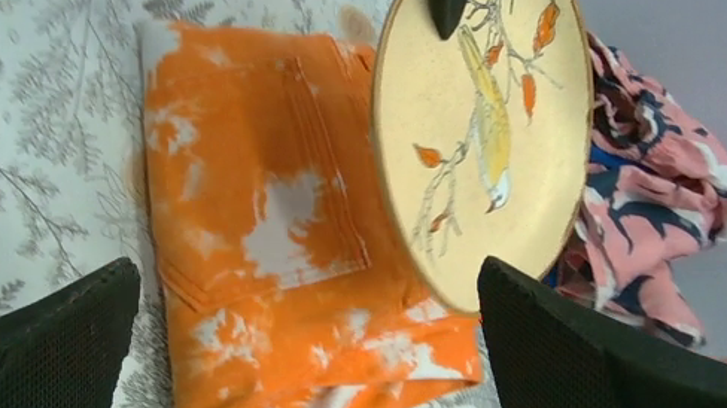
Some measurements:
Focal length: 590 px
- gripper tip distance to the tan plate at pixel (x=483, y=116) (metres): 0.199
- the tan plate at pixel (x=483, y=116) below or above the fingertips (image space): above
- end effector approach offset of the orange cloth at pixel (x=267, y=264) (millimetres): 101
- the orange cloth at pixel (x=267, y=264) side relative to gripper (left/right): left
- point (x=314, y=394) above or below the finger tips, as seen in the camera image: below
